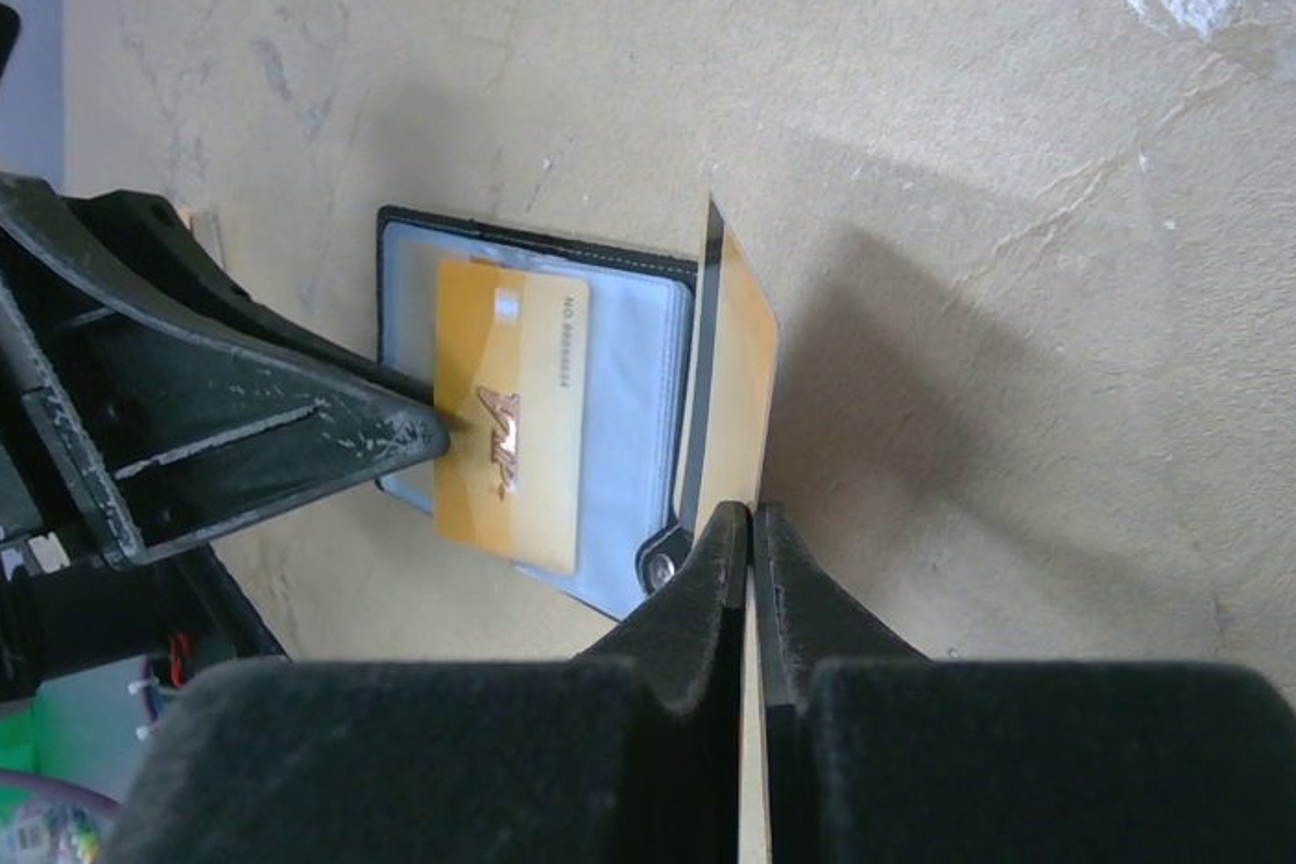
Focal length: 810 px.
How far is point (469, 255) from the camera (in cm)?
24.1
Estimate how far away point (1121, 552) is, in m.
0.15
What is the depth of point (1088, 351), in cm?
14.8
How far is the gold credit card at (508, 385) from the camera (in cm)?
24.4
